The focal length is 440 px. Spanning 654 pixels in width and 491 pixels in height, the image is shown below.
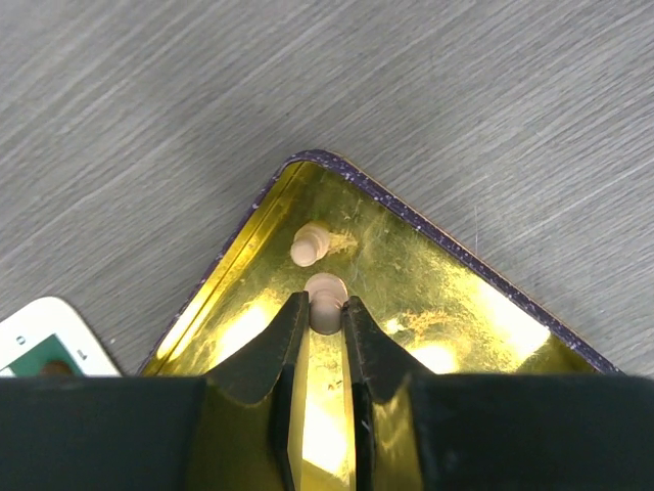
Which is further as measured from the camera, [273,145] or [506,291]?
[273,145]

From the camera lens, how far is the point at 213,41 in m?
0.20

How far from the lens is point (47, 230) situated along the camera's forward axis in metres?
0.22

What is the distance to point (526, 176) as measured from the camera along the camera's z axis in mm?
195

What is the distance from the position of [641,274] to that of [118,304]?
0.830ft

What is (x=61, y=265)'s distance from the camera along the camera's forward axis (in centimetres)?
22.7

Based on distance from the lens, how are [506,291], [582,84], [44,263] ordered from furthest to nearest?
[44,263]
[582,84]
[506,291]

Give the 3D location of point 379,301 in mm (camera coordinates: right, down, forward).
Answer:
(25, 27, 210)

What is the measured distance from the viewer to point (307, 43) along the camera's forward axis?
0.19m

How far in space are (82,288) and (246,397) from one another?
198mm

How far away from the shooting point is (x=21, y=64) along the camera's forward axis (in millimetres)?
209

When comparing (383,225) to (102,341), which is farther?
(102,341)

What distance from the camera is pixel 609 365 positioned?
16.4 cm

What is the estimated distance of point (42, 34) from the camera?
20.5 centimetres

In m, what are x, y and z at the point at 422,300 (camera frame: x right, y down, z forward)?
(0.045, 0.026, 0.208)

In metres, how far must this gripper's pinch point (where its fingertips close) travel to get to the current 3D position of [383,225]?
0.07

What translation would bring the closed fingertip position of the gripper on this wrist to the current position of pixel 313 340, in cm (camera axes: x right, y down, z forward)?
(-0.6, 2.7, 6.9)

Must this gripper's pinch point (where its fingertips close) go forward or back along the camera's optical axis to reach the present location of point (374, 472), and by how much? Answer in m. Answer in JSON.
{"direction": "back", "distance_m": 0.087}

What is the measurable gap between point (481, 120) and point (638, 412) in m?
0.18

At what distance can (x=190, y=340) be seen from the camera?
0.741ft

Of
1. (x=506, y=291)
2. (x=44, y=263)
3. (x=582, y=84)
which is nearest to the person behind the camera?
(x=506, y=291)

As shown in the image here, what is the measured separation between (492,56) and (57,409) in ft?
0.66

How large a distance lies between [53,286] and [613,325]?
0.912 ft

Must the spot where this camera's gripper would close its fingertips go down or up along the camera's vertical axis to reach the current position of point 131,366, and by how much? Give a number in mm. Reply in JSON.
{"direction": "down", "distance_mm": 44}

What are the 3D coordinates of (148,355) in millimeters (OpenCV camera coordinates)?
(-93, 57, 230)

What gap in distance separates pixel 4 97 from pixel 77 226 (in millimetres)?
69

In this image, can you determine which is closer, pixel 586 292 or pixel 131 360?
pixel 586 292
